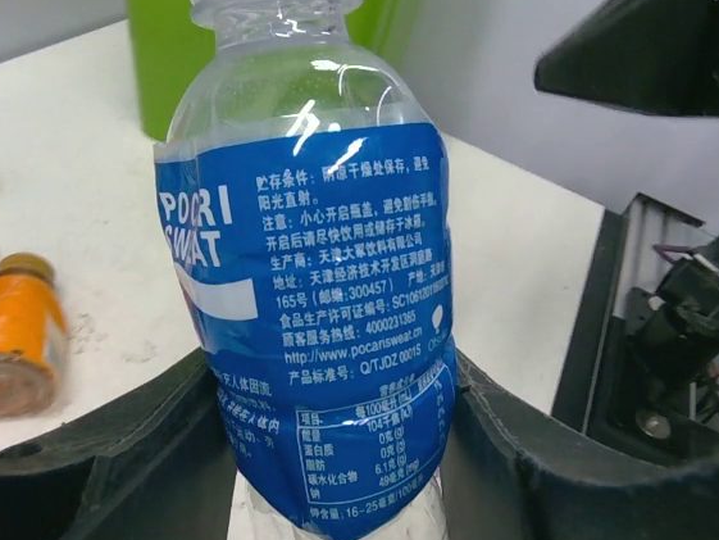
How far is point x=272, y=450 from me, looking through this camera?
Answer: approximately 3.7 inches
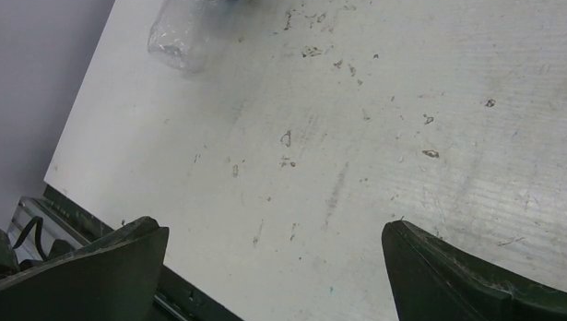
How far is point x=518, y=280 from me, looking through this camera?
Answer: approximately 3.4 inches
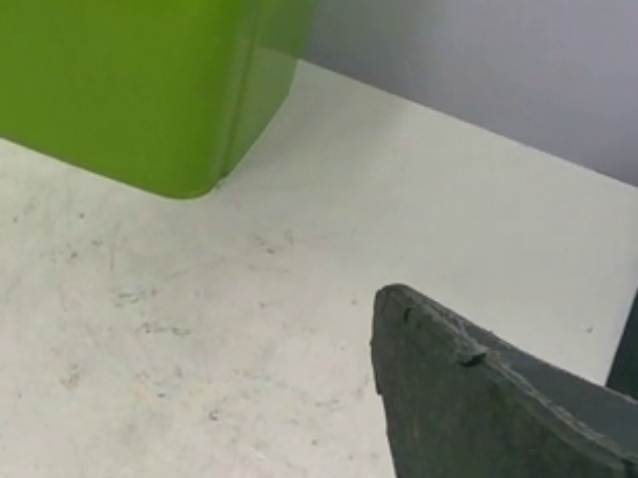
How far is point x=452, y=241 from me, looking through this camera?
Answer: approximately 26.1 inches
